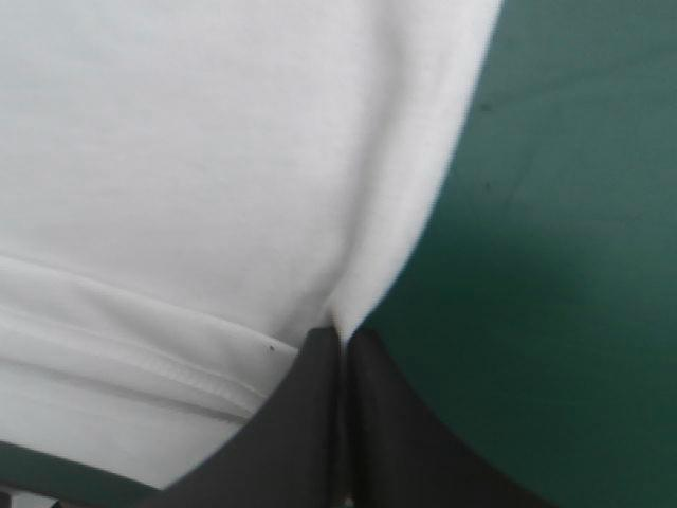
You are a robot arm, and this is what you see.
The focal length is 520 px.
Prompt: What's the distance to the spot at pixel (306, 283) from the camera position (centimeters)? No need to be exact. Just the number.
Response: 13

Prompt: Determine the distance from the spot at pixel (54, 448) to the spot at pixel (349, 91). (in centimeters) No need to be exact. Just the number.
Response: 13

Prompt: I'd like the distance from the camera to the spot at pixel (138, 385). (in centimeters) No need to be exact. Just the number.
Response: 15

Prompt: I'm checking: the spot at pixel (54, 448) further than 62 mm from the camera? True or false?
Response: True.

